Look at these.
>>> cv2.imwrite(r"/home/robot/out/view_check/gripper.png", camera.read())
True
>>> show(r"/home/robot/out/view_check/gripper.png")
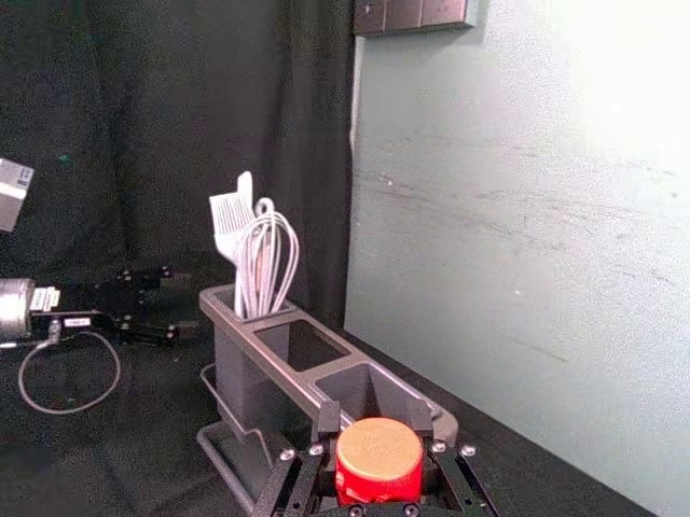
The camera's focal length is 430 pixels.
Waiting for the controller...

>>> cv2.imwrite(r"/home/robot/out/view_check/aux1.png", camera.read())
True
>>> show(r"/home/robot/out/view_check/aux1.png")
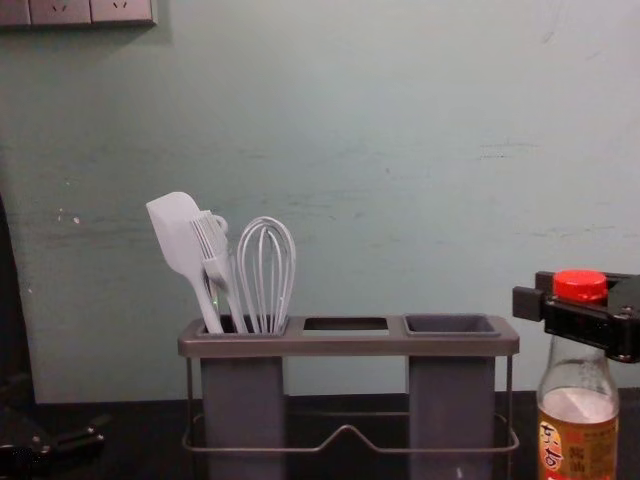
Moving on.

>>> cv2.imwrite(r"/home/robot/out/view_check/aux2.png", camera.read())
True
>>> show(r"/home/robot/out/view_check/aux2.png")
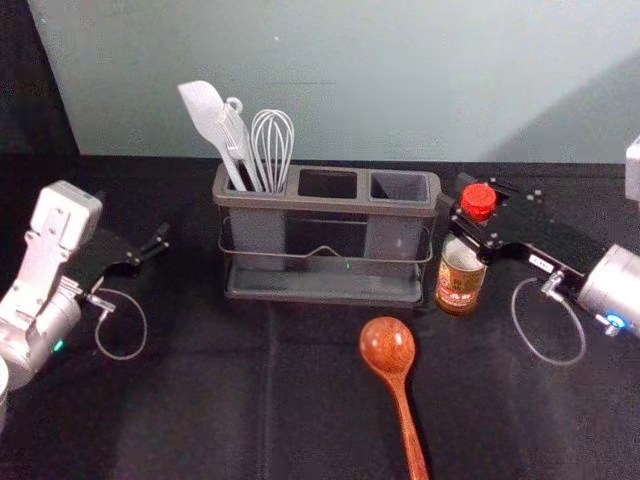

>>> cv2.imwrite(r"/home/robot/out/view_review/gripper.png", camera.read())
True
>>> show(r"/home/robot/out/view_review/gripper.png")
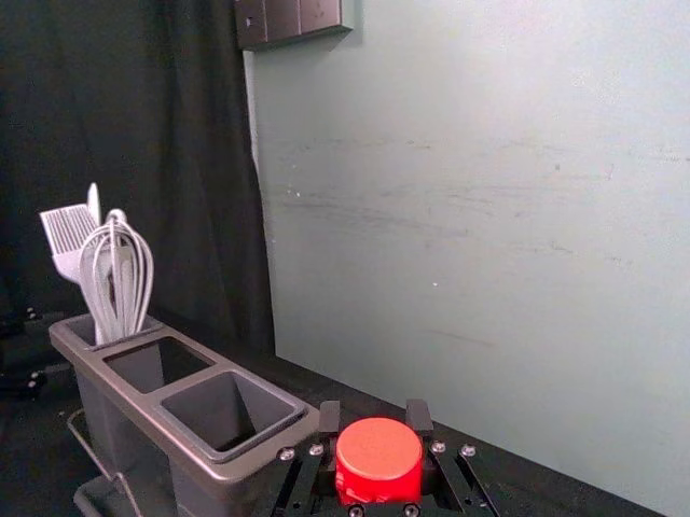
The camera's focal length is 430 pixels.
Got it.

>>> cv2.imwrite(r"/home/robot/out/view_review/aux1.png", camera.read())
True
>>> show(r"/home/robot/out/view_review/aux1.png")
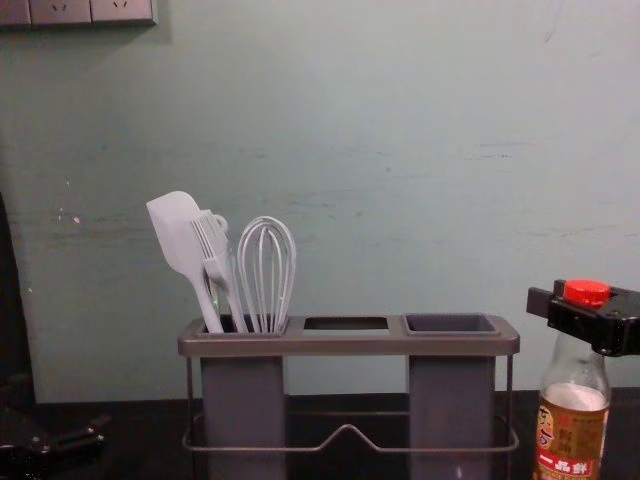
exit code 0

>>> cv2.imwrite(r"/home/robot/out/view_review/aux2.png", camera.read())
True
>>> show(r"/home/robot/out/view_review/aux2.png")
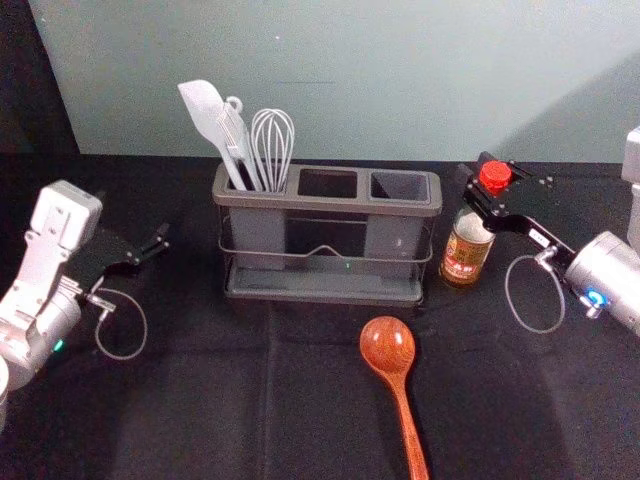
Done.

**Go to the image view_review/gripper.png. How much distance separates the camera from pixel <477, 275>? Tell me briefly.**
The depth of pixel <477, 275> is 702 millimeters.

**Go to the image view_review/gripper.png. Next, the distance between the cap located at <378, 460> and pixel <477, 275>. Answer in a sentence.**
The cap located at <378, 460> and pixel <477, 275> sit about 618 millimeters from each other.

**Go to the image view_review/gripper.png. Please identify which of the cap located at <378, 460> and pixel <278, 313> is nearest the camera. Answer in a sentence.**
Of the cap located at <378, 460> and pixel <278, 313>, the one in front from the camera's view is the cap located at <378, 460>.

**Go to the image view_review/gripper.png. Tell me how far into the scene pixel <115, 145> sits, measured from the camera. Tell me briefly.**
The distance from the camera to pixel <115, 145> is 812 millimeters.

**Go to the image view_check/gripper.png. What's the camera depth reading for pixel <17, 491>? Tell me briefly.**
Pixel <17, 491> sits 353 millimeters from the camera.

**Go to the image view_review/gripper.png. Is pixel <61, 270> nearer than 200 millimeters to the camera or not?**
no

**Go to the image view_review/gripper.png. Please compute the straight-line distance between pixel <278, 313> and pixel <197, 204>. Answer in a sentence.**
The segment joining pixel <278, 313> and pixel <197, 204> has a length of 321 millimeters.

